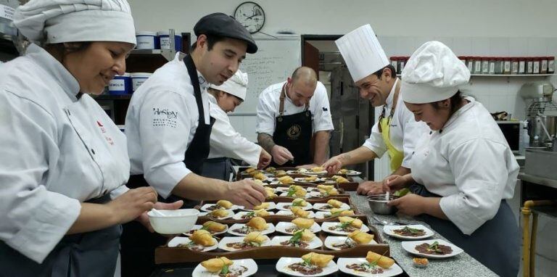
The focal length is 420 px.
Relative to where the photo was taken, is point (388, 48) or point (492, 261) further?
point (388, 48)

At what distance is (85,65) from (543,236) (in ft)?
11.0

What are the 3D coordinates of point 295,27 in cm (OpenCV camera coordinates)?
(23, -148, 559)

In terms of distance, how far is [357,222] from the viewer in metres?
1.62

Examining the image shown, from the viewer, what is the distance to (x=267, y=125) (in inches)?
147

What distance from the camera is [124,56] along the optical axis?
1291 millimetres

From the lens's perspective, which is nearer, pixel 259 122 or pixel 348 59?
pixel 348 59

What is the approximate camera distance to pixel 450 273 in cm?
127

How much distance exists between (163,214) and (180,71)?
0.69 meters

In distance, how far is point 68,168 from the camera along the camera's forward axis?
3.66 ft

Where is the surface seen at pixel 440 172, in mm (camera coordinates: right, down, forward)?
(721, 150, 1857)

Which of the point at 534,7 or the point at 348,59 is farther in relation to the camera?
the point at 534,7

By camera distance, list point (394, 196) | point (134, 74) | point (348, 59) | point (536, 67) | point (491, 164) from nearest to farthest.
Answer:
point (491, 164), point (394, 196), point (348, 59), point (134, 74), point (536, 67)

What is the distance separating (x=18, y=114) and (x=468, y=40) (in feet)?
19.0

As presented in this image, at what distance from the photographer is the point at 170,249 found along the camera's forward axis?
1.34 m

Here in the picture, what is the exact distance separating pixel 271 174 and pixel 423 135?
4.02 feet

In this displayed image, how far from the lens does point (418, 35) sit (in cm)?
564

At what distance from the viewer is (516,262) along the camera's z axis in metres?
1.78

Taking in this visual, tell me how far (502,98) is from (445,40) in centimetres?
111

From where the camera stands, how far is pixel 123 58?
1.28m

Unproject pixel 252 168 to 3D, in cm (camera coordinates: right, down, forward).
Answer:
(-20, 23, 319)

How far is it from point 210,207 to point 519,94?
523 centimetres

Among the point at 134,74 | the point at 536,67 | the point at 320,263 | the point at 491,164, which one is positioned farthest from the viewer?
the point at 536,67
